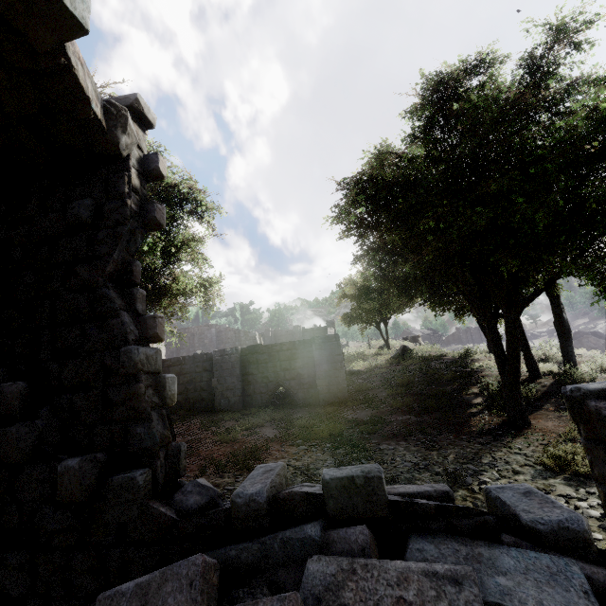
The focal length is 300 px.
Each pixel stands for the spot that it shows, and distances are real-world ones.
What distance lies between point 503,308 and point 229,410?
38.6 feet

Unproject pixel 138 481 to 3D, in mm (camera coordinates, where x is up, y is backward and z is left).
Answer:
(-1764, -2994, 1623)

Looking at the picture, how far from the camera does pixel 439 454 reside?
7.28m

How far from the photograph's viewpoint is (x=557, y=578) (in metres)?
1.99

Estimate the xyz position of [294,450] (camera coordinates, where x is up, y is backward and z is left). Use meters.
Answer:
(-4.01, -8.26, 0.25)

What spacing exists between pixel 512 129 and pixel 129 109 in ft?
22.8

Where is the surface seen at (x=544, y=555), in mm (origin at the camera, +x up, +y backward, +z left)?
(-1809, -2172, -1734)

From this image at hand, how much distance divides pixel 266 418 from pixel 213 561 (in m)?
9.63

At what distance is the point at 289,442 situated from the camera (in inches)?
349

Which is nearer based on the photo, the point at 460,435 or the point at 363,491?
the point at 363,491

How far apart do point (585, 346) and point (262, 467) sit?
56.8m

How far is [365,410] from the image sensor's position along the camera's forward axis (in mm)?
11836

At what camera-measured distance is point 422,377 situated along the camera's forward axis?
46.0 ft

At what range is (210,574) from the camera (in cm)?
225

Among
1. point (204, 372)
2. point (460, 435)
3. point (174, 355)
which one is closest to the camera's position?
point (460, 435)

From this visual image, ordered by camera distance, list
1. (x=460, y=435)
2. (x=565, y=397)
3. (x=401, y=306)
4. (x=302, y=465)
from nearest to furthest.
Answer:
1. (x=565, y=397)
2. (x=302, y=465)
3. (x=460, y=435)
4. (x=401, y=306)

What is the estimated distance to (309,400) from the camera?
1423cm

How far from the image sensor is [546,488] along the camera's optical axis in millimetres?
5320

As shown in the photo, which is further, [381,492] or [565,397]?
[565,397]

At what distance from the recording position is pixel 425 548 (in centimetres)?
234

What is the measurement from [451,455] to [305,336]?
1482 inches

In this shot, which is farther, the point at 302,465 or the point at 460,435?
the point at 460,435

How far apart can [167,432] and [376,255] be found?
7143mm
